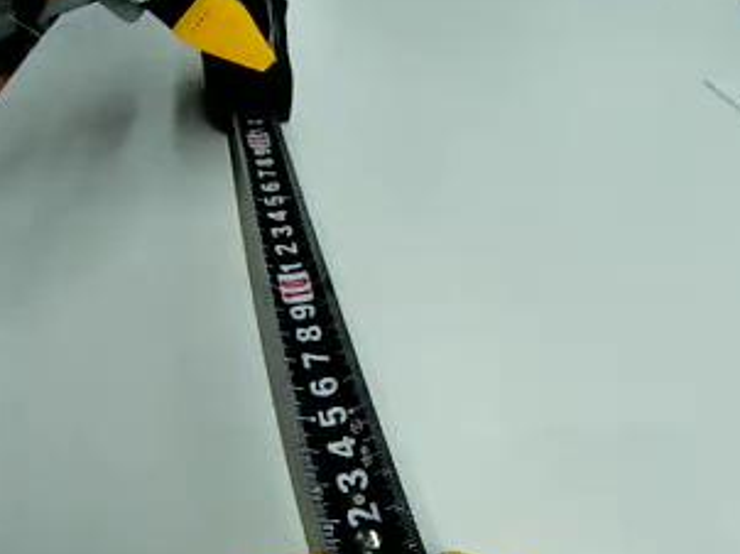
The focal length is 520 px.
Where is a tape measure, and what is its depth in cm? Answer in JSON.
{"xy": [358, 516], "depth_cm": 11.8}
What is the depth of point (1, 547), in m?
0.113
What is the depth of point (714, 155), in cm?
26.1
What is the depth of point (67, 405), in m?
0.147
